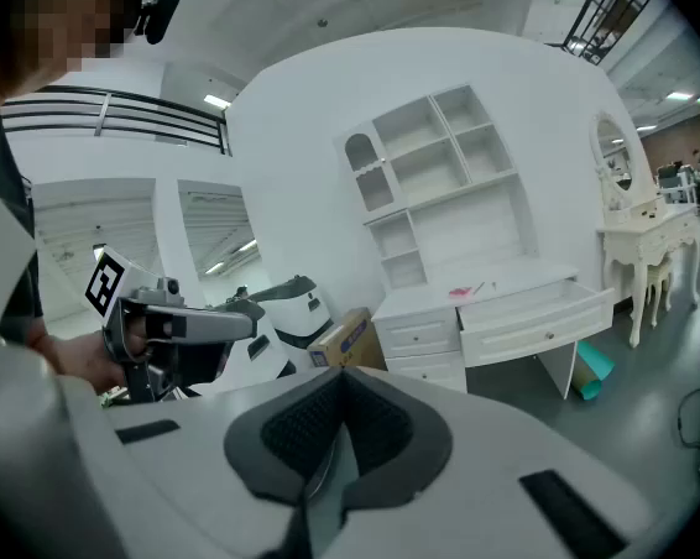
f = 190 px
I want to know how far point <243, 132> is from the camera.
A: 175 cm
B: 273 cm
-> A
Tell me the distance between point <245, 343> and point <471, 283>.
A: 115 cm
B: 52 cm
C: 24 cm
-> A
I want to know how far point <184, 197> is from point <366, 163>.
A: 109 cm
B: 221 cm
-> B
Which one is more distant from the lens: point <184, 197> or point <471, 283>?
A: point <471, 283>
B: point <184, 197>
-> B
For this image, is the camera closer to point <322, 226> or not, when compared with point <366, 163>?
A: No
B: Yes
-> A
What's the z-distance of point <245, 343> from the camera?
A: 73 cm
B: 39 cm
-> A
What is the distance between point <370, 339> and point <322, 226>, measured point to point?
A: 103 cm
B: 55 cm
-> A
